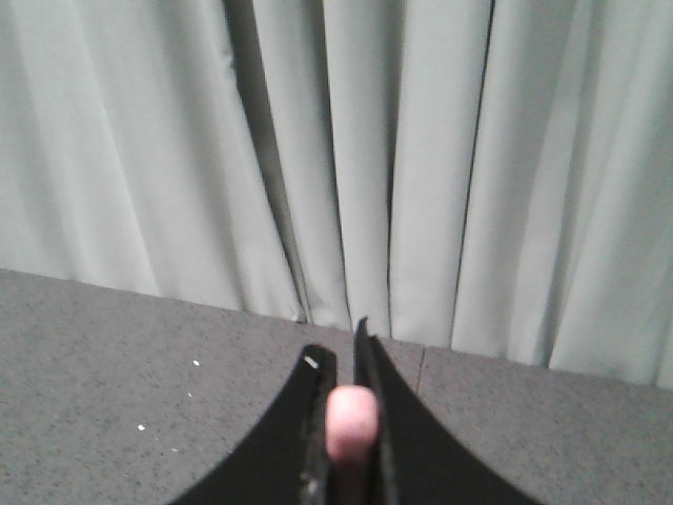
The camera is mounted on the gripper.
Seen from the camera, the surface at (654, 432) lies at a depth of 507 mm.
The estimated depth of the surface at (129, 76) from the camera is 549 mm.
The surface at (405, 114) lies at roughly 508 mm from the camera.
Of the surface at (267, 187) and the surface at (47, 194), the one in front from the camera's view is the surface at (267, 187).
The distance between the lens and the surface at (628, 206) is 482 mm.
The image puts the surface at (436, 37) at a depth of 459 mm.
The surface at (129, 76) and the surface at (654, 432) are 639 mm apart.
